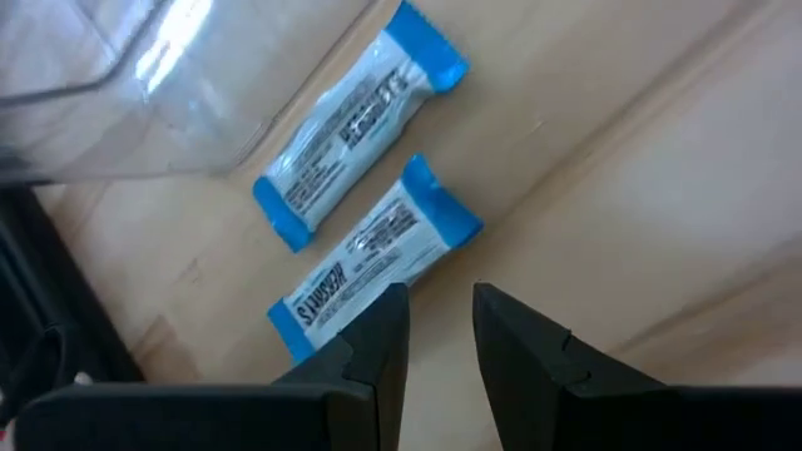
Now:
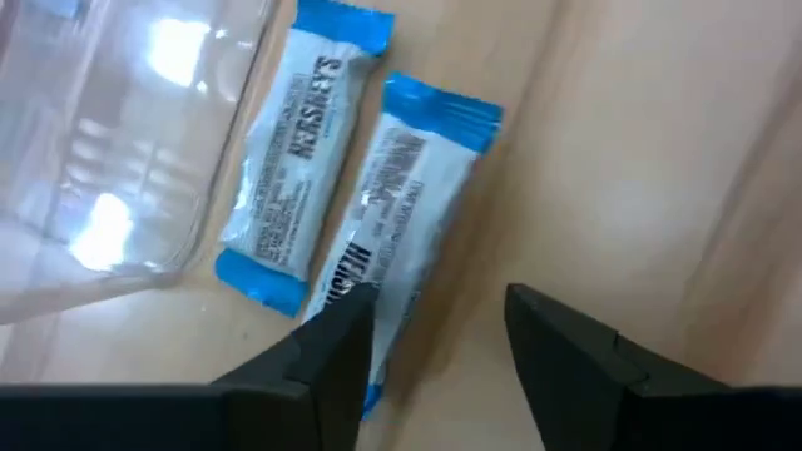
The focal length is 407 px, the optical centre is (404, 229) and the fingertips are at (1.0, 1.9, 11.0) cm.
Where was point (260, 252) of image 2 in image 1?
[288, 197]
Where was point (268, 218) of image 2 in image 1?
[303, 176]
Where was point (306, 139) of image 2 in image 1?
[354, 133]
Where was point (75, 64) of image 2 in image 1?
out of view
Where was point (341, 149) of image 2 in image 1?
[375, 155]
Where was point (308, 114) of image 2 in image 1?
[365, 114]
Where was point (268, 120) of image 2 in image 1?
[334, 101]
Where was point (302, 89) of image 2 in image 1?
[369, 89]
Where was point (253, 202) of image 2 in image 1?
[298, 158]
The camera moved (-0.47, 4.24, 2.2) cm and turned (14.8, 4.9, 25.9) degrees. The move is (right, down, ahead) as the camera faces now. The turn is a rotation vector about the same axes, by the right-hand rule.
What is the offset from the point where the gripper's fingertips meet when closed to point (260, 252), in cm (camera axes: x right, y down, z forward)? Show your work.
Same point in image 1: (288, 197)
Lens distortion: small
With the camera's turn undone = (288, 197) rotated by (-14.8, -4.9, -25.9) degrees = (268, 366)
Disparity in y = 366 - 252 = 114 px
Pixels from centre = 366 - 229 = 137 px
Depth = (focal length * move down - pixels from centre * move ahead) / disparity = (407 * 4.24 - 137 * 2.2) / 114 = (1725.68 - 301.4) / 114 = 1424.28 / 114 = 12.5 cm
Right of the camera = (x - centre x) * depth / focal length = (260 - 404) * 12.5 / 407 = -4.4 cm
Down from the camera = (y - centre y) * depth / focal length = (252 - 229) * 12.5 / 407 = 0.7 cm
From the fingertips = (right, down, depth) - fingertips = (-4.4, 0.7, 12.5) - (1.0, 1.9, 11.0) = (-5.4, -1.2, 1.5) cm
Would closing now pinch that exact spot? no
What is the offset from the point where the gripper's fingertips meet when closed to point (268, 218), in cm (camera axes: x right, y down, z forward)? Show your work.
Same point in image 1: (303, 176)
Lens distortion: small
With the camera's turn undone = (303, 176) rotated by (-14.8, -4.9, -25.9) degrees = (275, 338)
Disparity in y = 338 - 218 = 120 px
Pixels from centre = 338 - 229 = 109 px
Depth = (focal length * move down - pixels from centre * move ahead) / disparity = (407 * 4.24 - 109 * 2.2) / 120 = (1725.68 - 239.8) / 120 = 1485.88 / 120 = 12.4 cm
Right of the camera = (x - centre x) * depth / focal length = (268 - 404) * 12.4 / 407 = -4.1 cm
Down from the camera = (y - centre y) * depth / focal length = (218 - 229) * 12.4 / 407 = -0.3 cm
From the fingertips = (right, down, depth) - fingertips = (-4.1, -0.3, 12.4) - (1.0, 1.9, 11.0) = (-5.1, -2.2, 1.4) cm
Would closing now pinch that exact spot? no
